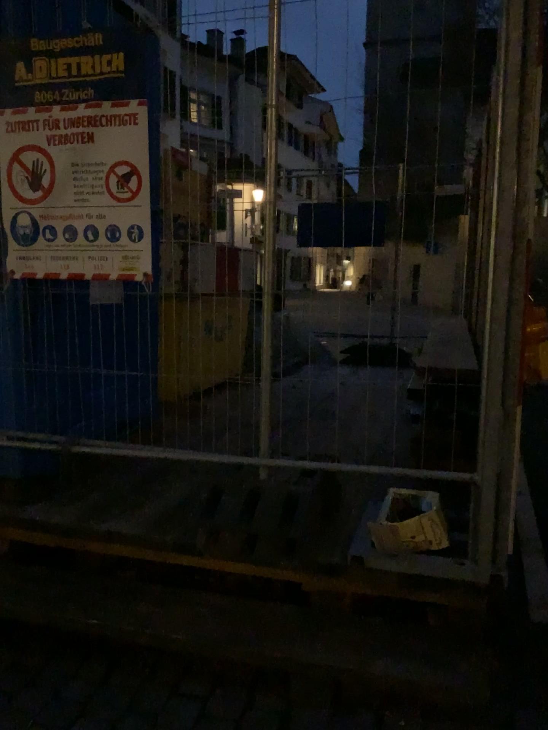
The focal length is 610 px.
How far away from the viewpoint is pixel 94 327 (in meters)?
2.29

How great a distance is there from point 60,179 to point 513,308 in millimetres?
1616

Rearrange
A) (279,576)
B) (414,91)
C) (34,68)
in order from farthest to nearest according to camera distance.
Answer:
1. (34,68)
2. (279,576)
3. (414,91)

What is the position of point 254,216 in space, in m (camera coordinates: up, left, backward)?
(0.47, 0.06, -2.05)

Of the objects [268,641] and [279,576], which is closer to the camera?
[268,641]

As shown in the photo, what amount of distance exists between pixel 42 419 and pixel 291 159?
1415 mm

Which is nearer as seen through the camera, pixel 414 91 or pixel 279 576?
pixel 414 91

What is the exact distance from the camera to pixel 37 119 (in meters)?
2.19

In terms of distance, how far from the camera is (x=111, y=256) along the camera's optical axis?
2.20m

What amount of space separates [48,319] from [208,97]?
103 cm

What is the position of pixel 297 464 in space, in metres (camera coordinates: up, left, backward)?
(-0.37, -0.08, -2.10)

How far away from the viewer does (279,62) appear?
1942 millimetres

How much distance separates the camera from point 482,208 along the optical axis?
1.82 metres

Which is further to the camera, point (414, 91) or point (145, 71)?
point (145, 71)

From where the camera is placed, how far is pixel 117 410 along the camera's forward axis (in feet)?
7.56

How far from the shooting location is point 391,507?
2402 millimetres

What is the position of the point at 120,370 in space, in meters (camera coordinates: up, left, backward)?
(-0.05, 0.57, -2.27)

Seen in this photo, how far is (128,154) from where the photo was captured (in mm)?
2131

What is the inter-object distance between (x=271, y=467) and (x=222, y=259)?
2.02 meters

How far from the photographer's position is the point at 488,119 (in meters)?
1.79

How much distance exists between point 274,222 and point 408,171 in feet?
1.51

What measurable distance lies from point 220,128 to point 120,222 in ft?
1.59

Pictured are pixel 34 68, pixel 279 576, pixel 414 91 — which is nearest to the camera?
pixel 414 91
